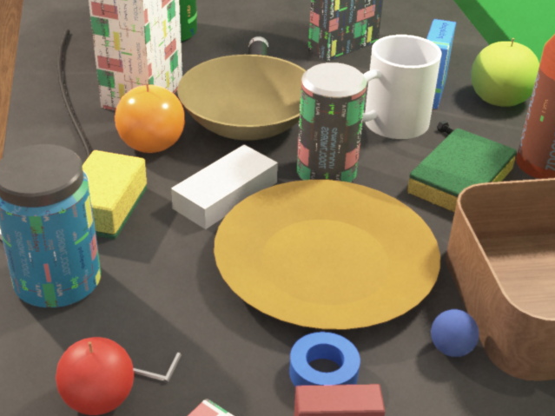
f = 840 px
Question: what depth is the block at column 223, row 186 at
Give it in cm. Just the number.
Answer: 86.7

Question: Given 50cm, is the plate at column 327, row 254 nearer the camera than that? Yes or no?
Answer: No

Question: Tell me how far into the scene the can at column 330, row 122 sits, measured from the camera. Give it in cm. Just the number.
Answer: 85.5

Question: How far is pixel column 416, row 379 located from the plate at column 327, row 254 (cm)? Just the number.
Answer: 16.5

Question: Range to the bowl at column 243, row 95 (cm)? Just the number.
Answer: 104.6

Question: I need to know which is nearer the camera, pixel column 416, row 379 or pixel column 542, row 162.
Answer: pixel column 416, row 379

